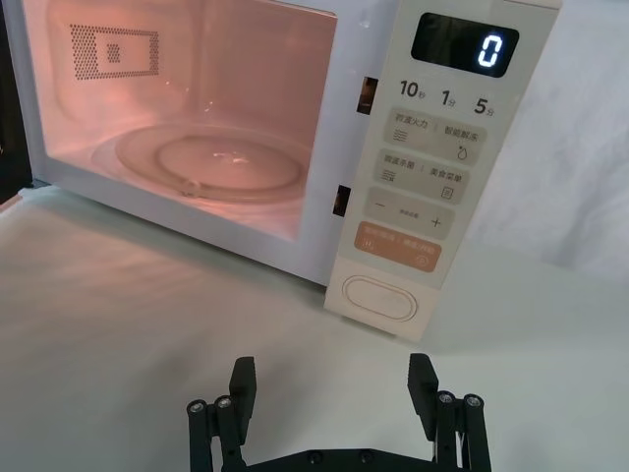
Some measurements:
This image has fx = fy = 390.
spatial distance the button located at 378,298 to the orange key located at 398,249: 1.8 inches
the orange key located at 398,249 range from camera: 10.8 inches
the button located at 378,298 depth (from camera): 11.6 inches
